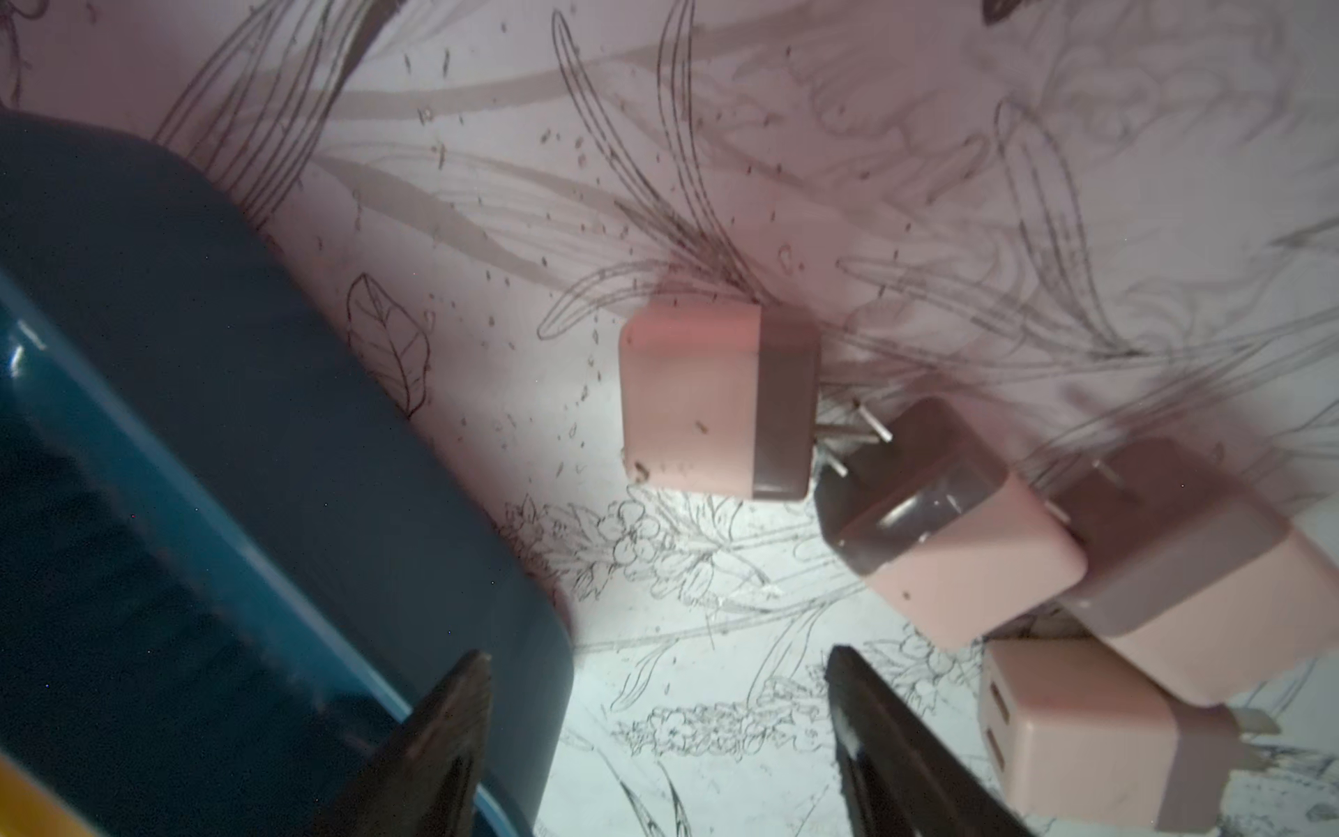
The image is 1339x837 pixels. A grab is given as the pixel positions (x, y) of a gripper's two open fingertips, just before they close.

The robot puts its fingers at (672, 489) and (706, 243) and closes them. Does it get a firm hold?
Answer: Yes

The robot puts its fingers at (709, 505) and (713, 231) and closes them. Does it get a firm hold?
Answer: Yes

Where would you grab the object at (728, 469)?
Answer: [[597, 467], [883, 274]]

